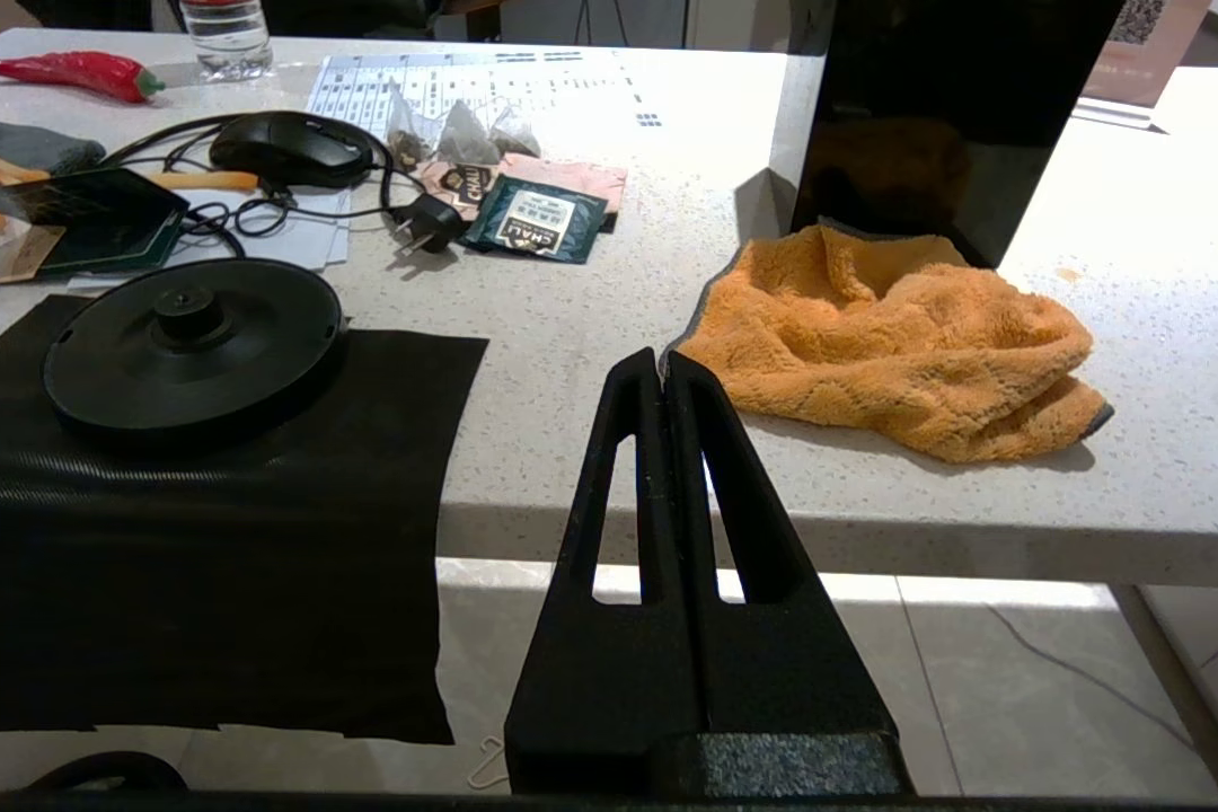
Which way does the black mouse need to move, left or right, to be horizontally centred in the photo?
right

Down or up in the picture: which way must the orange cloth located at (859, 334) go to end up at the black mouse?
up

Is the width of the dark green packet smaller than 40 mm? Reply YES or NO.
NO

